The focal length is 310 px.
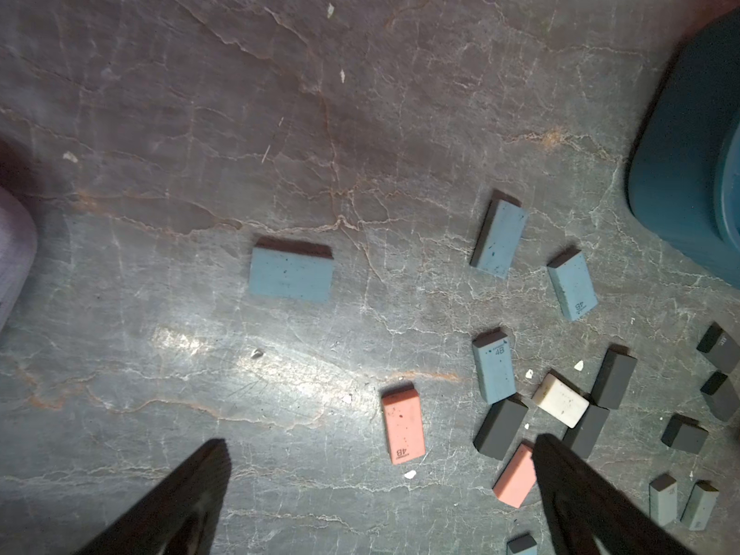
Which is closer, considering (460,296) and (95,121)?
(95,121)

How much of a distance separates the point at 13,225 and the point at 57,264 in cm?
3.2

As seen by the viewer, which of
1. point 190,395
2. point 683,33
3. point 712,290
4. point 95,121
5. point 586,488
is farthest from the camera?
point 712,290

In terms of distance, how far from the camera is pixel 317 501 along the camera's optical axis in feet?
0.72

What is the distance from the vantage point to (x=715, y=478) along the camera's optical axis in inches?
12.96

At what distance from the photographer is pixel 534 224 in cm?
21.6

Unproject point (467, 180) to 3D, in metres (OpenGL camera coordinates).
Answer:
(0.063, 0.059, -0.198)

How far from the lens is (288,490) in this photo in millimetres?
212

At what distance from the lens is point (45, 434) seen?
0.564 ft

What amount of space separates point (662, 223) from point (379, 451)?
0.25 m

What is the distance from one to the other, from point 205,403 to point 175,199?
0.11 metres

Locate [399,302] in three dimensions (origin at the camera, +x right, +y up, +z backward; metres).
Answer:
(0.020, -0.015, -0.204)

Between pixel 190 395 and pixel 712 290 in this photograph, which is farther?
pixel 712 290

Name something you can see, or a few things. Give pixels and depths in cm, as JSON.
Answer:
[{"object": "pink eraser", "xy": [404, 427], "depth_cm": 21.2}, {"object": "blue eraser", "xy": [291, 274], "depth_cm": 17.6}]

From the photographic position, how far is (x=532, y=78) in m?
0.20

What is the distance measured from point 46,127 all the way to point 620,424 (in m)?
0.44

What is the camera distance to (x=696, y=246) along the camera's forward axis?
20.8cm

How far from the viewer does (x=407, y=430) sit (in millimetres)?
213
